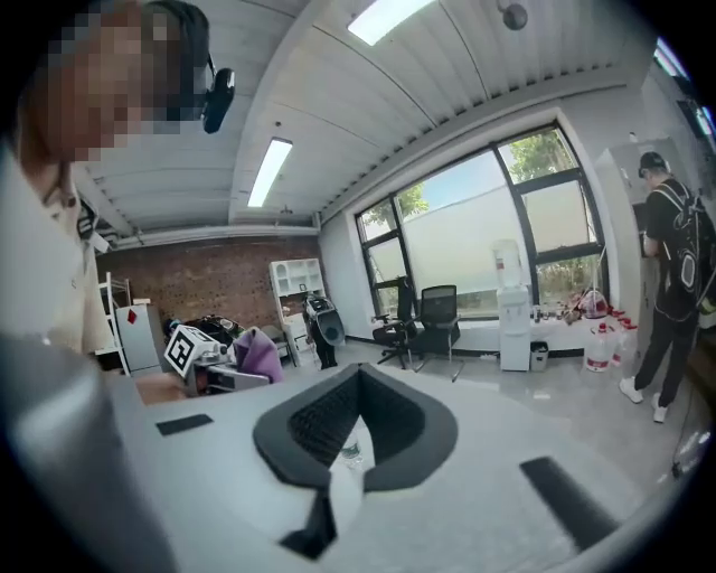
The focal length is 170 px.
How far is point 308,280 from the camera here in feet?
11.440

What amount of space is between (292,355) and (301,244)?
2415mm

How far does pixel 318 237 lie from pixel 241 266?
193.7 centimetres

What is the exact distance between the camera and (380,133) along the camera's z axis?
1.665m

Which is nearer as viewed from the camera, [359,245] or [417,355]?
[417,355]

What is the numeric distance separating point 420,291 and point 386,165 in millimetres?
2083

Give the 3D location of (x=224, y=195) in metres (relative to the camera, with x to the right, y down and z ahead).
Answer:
(-2.044, -1.304, 1.976)

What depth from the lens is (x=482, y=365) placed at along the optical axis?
1.577 m

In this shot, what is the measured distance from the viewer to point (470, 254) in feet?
6.737

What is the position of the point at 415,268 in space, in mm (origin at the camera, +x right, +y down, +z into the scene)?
(940, -219, 2703)

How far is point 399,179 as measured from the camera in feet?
7.595

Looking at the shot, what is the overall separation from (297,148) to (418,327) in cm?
291.2

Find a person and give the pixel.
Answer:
(672, 279)

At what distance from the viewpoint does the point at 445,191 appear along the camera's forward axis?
212.6 cm

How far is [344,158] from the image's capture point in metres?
2.036

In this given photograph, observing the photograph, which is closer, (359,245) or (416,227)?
(416,227)

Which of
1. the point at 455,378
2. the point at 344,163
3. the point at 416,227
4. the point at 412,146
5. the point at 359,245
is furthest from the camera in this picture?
the point at 359,245

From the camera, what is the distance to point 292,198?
2.767m

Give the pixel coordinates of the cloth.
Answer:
(260, 355)
